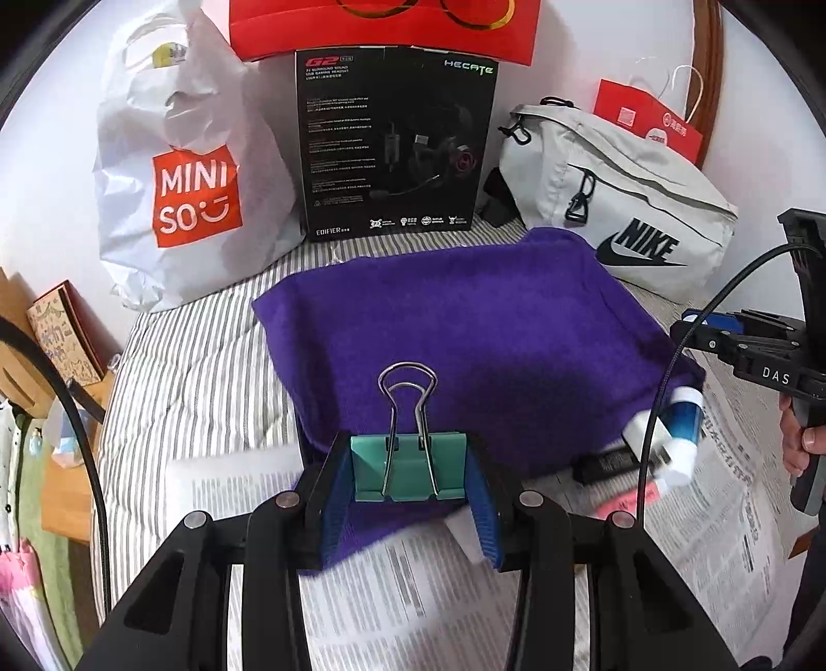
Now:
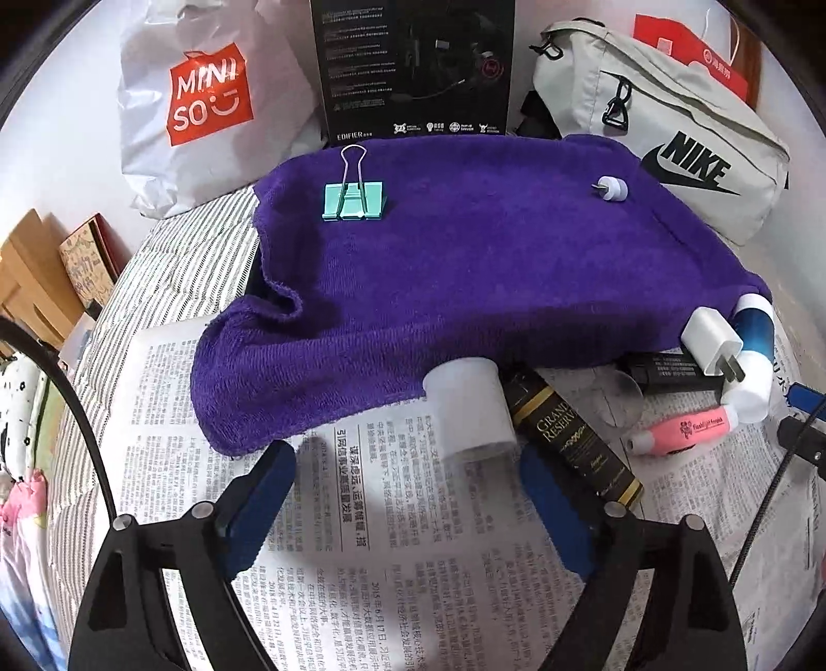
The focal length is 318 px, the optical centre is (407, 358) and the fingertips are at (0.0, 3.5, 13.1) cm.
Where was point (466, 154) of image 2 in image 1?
[444, 266]
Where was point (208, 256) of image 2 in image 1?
[217, 376]
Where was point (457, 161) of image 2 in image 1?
[436, 275]
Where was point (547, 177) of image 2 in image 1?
[514, 281]
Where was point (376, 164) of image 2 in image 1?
[366, 285]
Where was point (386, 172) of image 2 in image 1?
[376, 294]
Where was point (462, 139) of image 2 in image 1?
[441, 250]
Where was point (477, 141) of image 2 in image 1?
[454, 253]
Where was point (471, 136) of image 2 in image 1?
[447, 242]
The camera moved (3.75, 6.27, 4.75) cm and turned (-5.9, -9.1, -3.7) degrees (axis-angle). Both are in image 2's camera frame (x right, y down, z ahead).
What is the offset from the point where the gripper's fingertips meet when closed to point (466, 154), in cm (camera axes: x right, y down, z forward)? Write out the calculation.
Match in image 1: (444, 266)
Lens distortion: too large to triangulate
Estimated depth ≈ 22.6 cm
Right of the camera ≈ 5.0 cm
Down from the camera ≈ -17.4 cm
Offset = (right, down, depth) − fingertips = (5.0, -17.4, 22.6) − (0.0, 3.5, 13.1) = (5.0, -20.9, 9.5) cm
Is that point where the fingertips would close? no
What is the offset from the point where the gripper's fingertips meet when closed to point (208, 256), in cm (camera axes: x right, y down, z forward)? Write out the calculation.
Match in image 1: (217, 376)
Lens distortion: too large to triangulate
Estimated depth ≈ 20.6 cm
Right of the camera ≈ -15.8 cm
Down from the camera ≈ -8.1 cm
Offset = (right, down, depth) − fingertips = (-15.8, -8.1, 20.6) − (0.0, 3.5, 13.1) = (-15.8, -11.6, 7.5) cm
Is that point where the fingertips would close? no
